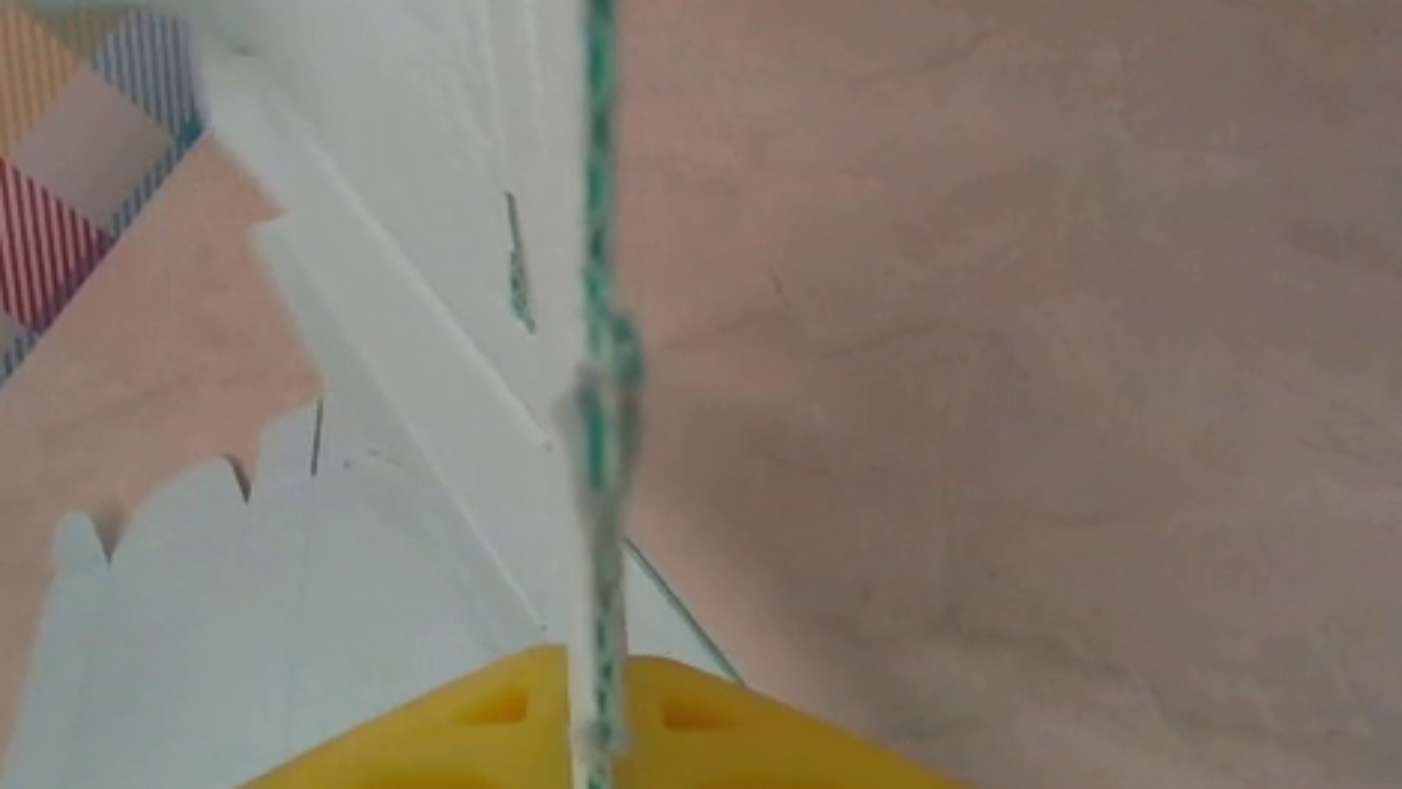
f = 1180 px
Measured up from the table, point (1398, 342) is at 0.000 m.
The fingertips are 0.274 m off the table.
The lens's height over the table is 0.355 m.
